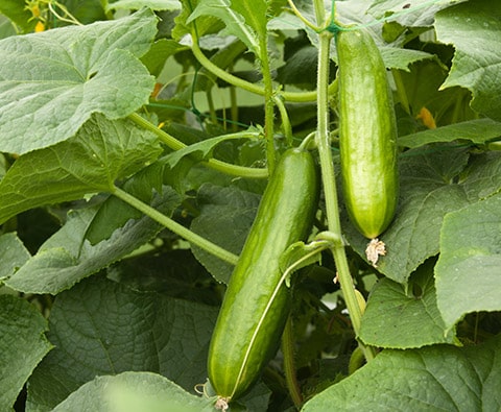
the hanging cucumber at 262,279_width:
39 millimetres
longest extent of the hanging cucumber at 262,279:
189 millimetres
Euclidean the green leaf at 81,255–the plant stem at 332,190:
319 millimetres
the green leaf at 81,255 z distance from camera:
1118 millimetres
